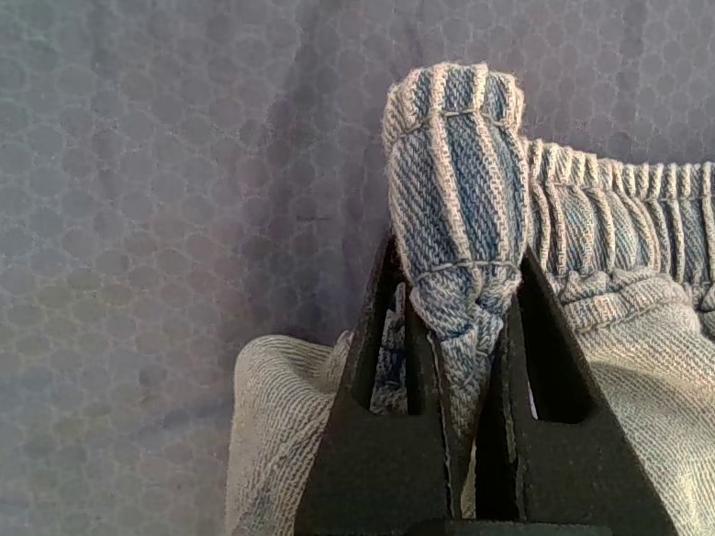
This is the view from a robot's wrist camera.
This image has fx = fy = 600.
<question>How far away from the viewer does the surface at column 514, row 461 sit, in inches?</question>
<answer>3.0 inches</answer>
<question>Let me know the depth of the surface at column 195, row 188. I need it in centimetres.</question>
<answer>15.8 centimetres</answer>
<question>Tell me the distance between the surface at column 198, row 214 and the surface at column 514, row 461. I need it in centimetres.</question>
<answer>11.0 centimetres</answer>
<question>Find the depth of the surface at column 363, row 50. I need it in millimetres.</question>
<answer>161 millimetres</answer>
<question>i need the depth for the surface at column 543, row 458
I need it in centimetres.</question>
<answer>7.8 centimetres</answer>
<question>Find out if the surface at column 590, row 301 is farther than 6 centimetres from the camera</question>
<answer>yep</answer>
